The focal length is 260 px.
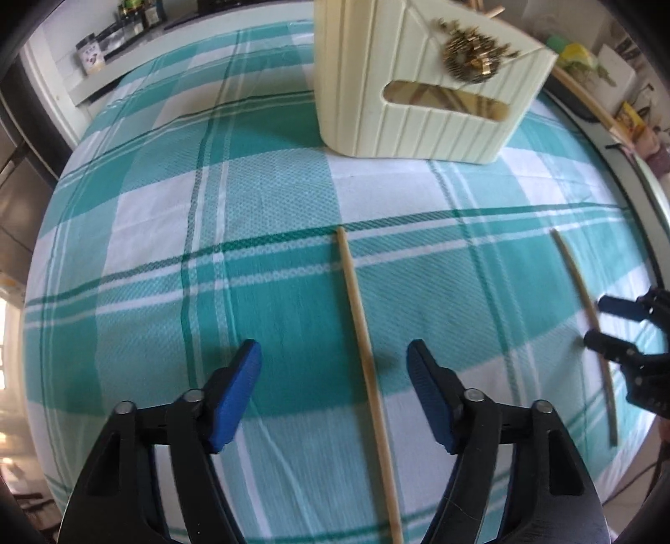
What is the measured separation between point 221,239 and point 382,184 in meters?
0.110

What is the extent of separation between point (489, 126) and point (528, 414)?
0.182m

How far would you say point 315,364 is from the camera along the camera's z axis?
123 millimetres

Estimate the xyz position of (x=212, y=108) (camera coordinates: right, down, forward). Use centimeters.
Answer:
(-12.1, -17.0, 19.9)

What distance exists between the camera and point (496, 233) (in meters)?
0.156

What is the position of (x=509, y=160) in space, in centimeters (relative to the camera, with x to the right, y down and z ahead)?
(17.2, -11.4, 19.0)

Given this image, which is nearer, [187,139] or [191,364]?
[191,364]

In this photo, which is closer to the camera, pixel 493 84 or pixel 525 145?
pixel 493 84

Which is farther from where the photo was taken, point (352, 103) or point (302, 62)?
point (302, 62)

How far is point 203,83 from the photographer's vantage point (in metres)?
0.224

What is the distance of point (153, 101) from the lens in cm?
21.8

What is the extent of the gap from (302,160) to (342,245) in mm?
75

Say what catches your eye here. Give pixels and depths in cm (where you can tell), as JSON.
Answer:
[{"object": "cream ribbed utensil holder", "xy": [419, 105], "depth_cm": 12.9}, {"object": "teal-and-white checked cloth", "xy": [260, 201], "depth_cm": 15.6}, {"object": "wooden board", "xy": [586, 96]}]

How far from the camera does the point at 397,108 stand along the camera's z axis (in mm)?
131

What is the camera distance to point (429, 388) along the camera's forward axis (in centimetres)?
8.6

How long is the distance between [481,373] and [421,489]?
7.3cm

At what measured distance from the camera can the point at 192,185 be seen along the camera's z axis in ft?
0.526

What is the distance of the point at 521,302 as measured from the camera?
137mm
